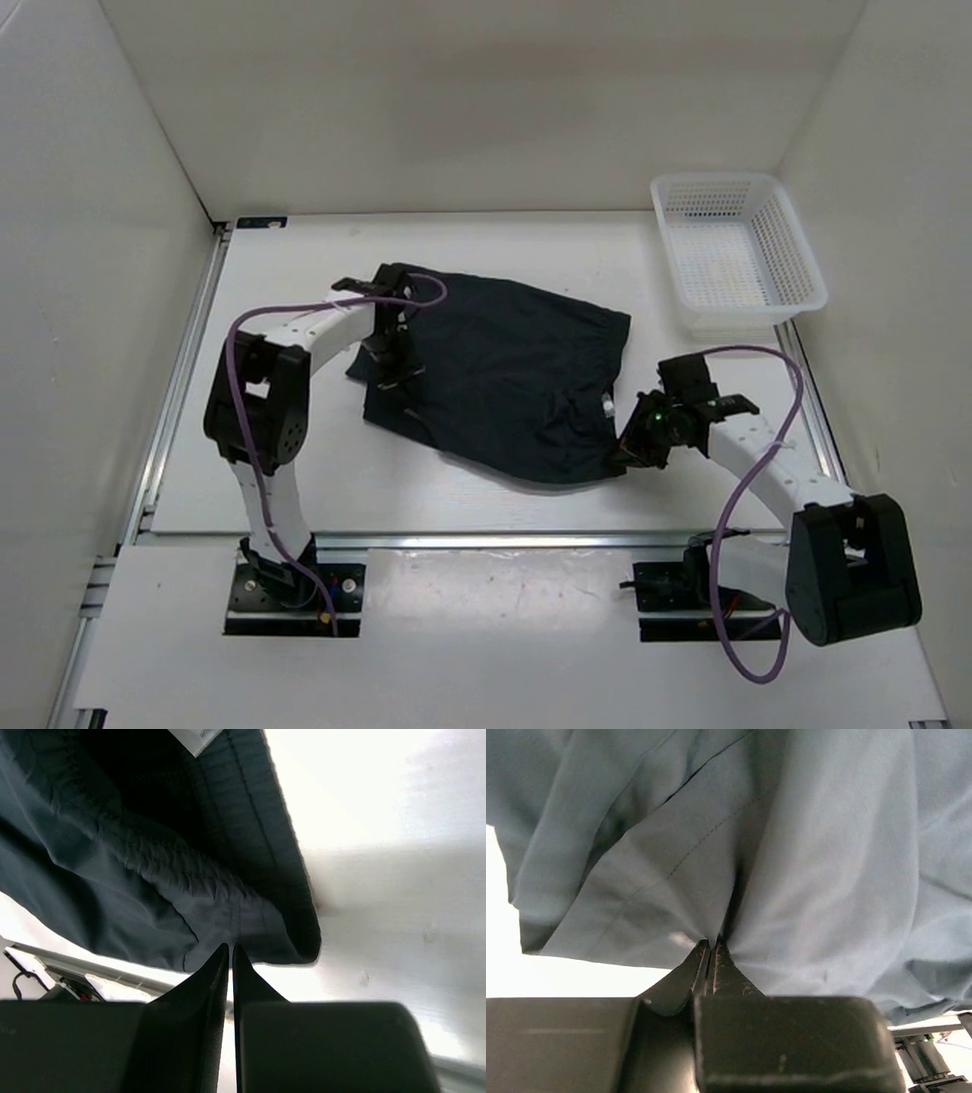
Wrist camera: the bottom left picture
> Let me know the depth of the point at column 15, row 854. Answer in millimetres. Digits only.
232
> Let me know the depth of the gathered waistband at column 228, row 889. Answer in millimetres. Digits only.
143
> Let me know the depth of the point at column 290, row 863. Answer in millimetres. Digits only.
136
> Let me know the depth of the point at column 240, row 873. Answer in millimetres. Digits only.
151
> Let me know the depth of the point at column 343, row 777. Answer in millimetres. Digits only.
105
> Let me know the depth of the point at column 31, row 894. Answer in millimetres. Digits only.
254
